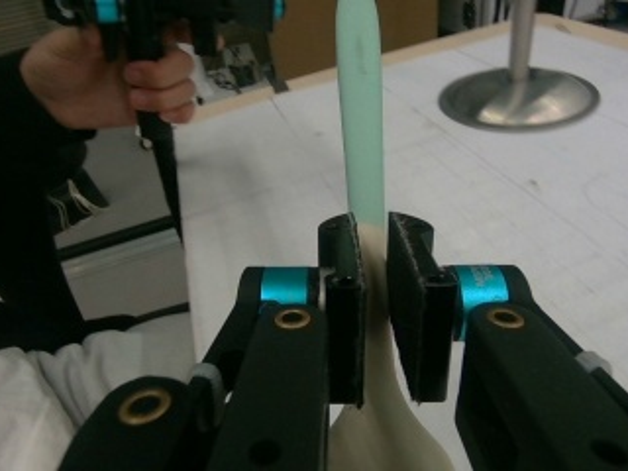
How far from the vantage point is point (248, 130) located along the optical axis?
470 millimetres

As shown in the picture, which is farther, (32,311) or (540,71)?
(32,311)

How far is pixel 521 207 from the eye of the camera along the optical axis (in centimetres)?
29.4

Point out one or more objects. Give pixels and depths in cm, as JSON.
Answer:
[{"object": "metal stand", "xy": [517, 95], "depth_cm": 39.8}, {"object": "spatula", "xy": [360, 118], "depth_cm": 11.5}]

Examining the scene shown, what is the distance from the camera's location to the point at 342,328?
78 millimetres

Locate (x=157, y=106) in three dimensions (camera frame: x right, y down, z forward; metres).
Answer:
(-0.116, -0.096, 0.321)

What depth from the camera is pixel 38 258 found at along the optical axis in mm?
462

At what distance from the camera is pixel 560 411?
0.049m

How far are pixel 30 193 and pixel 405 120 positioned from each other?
1.213 ft

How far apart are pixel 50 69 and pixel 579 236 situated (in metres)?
0.382

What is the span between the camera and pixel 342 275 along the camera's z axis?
0.265ft

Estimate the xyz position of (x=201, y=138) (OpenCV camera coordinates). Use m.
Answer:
(-0.125, -0.108, 0.477)

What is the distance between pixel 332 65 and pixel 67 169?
1.748 metres

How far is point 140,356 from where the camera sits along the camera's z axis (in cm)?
35.2

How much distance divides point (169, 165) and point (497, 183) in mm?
327

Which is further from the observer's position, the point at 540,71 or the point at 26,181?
the point at 540,71

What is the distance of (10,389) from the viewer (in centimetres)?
28.4

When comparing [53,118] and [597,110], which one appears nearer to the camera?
[53,118]
